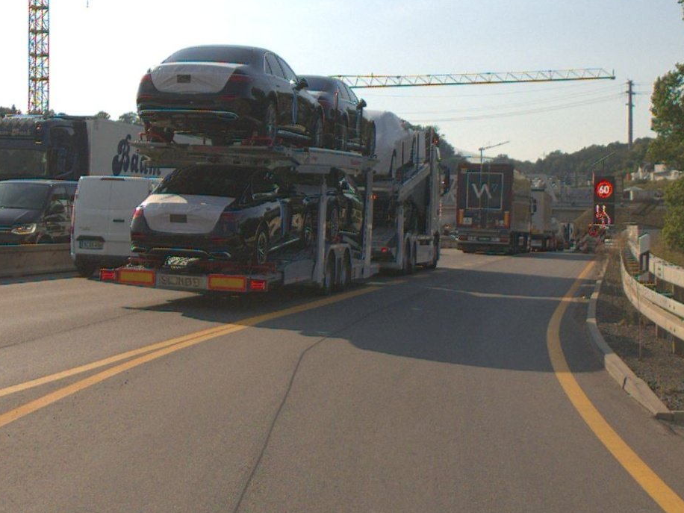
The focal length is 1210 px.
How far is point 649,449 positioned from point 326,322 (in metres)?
8.14

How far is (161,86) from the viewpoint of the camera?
1691 cm

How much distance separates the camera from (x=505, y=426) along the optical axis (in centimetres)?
866

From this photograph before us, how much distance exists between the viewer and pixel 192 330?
1408cm

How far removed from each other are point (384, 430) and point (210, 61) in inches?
386

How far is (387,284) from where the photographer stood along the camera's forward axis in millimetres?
25024

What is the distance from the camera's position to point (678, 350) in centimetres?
1323

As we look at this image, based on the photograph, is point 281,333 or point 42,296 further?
point 42,296

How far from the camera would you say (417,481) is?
6.91 meters

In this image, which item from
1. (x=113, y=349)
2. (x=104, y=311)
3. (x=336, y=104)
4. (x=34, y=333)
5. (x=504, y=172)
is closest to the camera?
(x=113, y=349)

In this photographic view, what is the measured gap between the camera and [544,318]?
17.6m

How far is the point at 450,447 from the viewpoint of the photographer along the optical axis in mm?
7784

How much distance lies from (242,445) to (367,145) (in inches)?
730

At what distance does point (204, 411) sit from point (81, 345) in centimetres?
394

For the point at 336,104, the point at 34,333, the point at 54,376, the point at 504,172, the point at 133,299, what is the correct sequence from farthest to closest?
1. the point at 504,172
2. the point at 336,104
3. the point at 133,299
4. the point at 34,333
5. the point at 54,376

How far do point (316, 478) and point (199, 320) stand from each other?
9.02 m

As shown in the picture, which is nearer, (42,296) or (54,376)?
(54,376)

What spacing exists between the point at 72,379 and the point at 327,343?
13.2ft

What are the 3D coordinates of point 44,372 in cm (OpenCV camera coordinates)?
(-259, 96, 1039)

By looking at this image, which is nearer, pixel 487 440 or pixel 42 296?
pixel 487 440

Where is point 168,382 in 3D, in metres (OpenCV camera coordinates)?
(-1.45, 1.00, 10.01)

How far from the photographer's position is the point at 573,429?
8612 mm

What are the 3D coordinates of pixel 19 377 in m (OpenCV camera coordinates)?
(-2.72, 0.98, 10.05)
